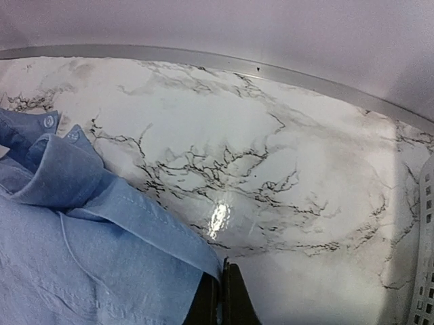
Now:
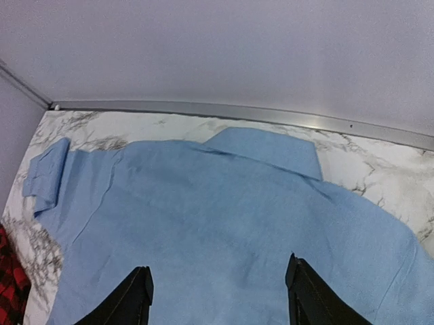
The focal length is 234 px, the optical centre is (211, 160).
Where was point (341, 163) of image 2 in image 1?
[229, 112]
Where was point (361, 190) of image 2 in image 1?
[259, 156]
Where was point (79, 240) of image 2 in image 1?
out of view
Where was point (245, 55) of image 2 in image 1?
out of view
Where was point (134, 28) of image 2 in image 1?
out of view
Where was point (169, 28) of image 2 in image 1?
out of view
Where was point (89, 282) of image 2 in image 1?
out of view
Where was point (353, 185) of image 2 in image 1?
[246, 146]
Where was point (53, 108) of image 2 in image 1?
out of view
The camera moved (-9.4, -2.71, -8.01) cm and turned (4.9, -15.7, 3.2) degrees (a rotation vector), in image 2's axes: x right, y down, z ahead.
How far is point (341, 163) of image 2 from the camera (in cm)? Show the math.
Match in image 1: (229, 112)
Lens distortion: too large to triangulate
Depth ≈ 24.7 cm
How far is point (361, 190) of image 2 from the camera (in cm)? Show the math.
Match in image 1: (259, 156)
Lens distortion: too large to triangulate
Depth ≈ 22.6 cm
